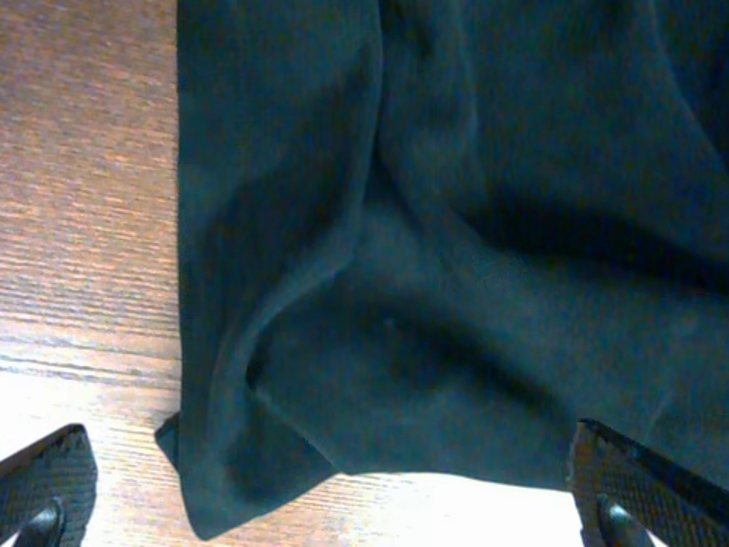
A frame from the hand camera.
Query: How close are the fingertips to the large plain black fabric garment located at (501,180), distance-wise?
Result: 119 millimeters
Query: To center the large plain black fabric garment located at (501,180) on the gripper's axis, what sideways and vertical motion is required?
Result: 59 millimeters to the right / 26 millimeters up
